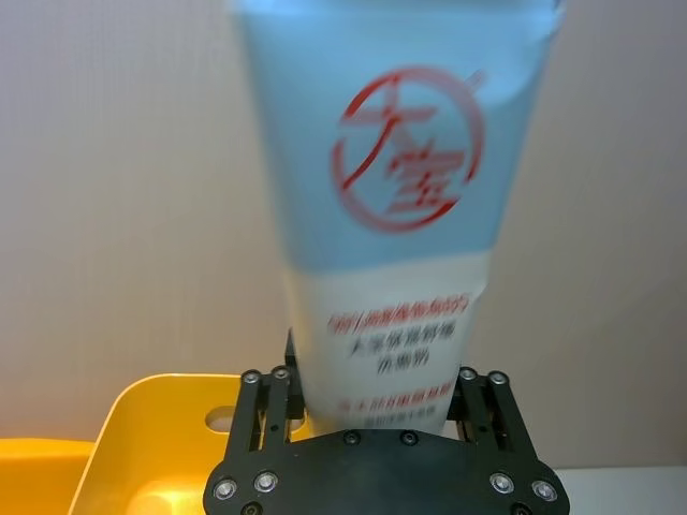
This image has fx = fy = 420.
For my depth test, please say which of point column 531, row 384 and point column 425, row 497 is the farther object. point column 531, row 384
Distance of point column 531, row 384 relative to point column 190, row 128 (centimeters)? 36
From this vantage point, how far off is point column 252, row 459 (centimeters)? 11
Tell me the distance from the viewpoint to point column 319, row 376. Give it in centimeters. 12
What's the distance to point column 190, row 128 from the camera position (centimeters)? 23
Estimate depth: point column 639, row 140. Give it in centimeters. 29
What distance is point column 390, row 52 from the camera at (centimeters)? 8
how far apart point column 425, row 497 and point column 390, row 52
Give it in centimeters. 10
